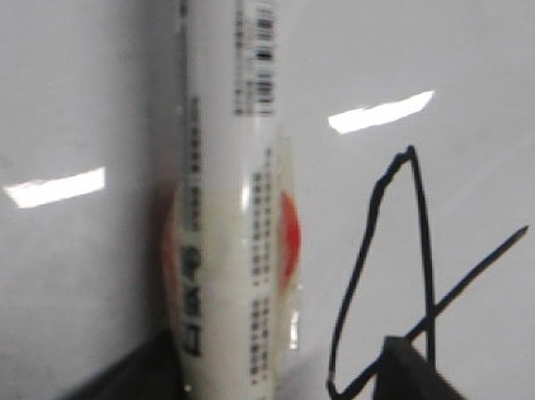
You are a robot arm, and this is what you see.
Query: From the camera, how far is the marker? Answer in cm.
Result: 8.9
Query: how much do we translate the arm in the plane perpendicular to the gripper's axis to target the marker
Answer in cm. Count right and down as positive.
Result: [-0.7, -3.5]
